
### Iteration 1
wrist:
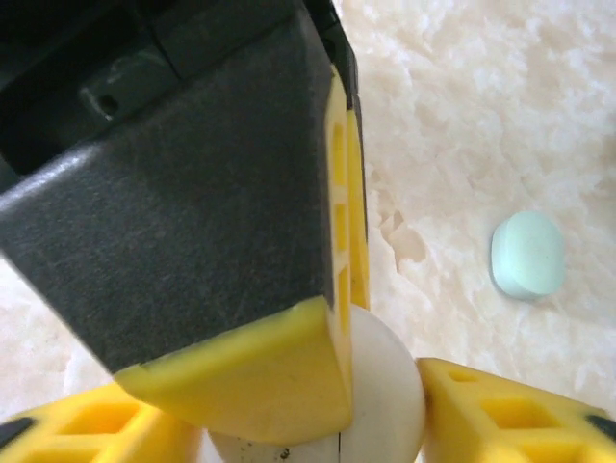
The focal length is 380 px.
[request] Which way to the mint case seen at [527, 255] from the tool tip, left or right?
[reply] right
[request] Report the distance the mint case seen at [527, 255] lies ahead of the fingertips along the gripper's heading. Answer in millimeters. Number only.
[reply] 147

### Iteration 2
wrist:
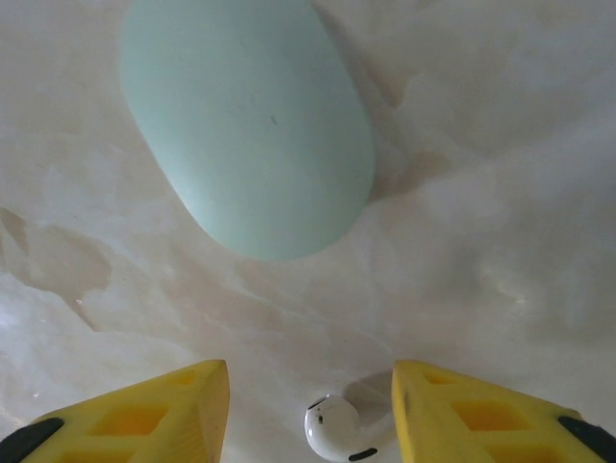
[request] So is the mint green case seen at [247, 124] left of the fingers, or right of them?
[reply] left

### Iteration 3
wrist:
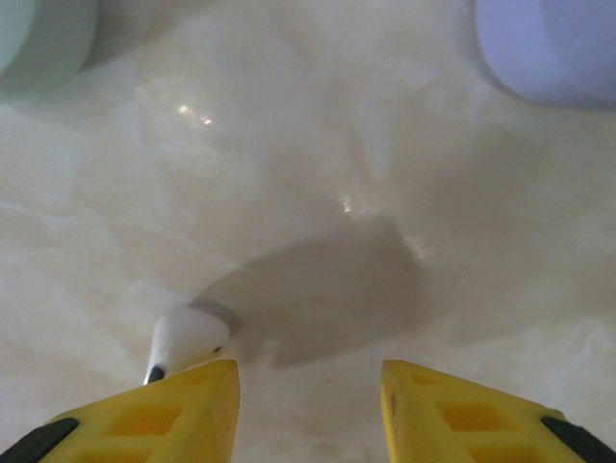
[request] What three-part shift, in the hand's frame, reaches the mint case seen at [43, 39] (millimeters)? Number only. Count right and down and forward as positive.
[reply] -40, -74, -6
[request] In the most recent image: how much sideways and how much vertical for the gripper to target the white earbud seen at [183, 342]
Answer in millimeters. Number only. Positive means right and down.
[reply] -30, -11
